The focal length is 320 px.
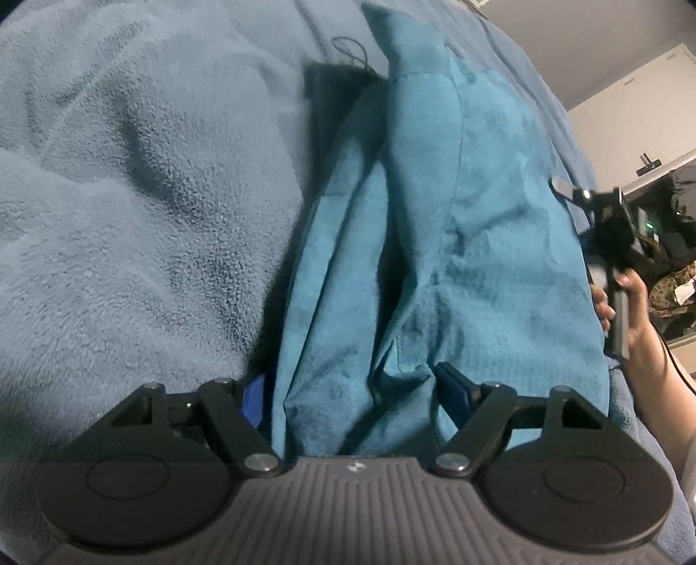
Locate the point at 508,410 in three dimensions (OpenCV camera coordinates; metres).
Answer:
(0.044, 0.034, 0.080)

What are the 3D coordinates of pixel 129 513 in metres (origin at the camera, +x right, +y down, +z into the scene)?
(-0.039, 0.039, 0.036)

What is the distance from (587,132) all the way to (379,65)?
3.17 m

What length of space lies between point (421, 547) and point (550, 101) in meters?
1.10

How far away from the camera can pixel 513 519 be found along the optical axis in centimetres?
4.0

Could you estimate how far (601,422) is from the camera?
6.4 centimetres

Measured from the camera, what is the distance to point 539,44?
1.73 metres

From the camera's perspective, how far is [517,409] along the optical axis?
8.3 centimetres

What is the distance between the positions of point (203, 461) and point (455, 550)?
0.169 ft

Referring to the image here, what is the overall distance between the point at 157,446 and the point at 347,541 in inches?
1.83

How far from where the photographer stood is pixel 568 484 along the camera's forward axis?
0.04m

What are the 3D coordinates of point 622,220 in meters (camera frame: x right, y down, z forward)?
(0.279, -0.072, 0.242)

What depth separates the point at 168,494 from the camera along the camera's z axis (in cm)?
4.4

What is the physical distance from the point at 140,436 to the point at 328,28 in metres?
0.37

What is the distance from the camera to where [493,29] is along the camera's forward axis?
0.74 m

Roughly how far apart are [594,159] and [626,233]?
2.90 m

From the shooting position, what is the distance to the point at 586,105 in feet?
7.11

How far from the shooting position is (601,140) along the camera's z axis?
2065mm
